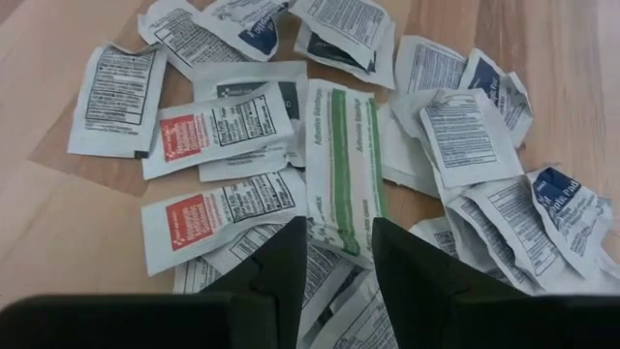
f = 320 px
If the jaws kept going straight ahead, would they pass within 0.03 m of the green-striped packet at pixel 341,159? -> Yes
